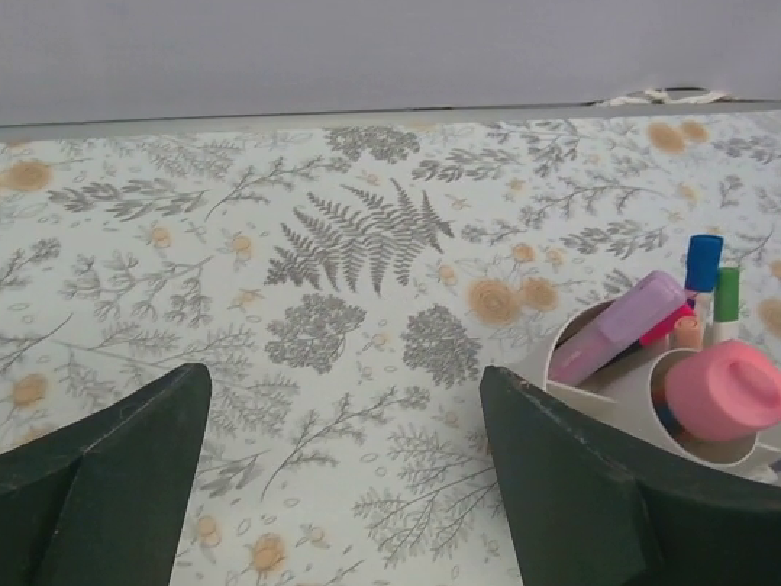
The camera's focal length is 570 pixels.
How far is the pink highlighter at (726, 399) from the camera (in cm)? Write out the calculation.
True size ≈ 4.1 cm
Edges: (703, 350), (744, 436)
Size in pixels = √((744 - 703)² + (436 - 350)²) = 95 px
Distance from the camera = focal length · true size / size in pixels = 570 · 4.1 / 95 = 24.6 cm
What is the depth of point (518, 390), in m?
0.122
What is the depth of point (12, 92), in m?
0.418
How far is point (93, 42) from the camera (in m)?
0.402
